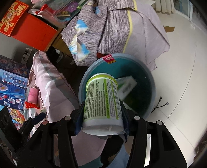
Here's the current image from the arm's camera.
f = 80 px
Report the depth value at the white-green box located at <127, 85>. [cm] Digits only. 24.6
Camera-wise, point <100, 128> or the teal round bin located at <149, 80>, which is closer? point <100, 128>
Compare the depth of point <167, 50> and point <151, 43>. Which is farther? point <167, 50>
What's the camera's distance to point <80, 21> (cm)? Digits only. 20.3
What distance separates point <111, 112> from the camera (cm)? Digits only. 7.8
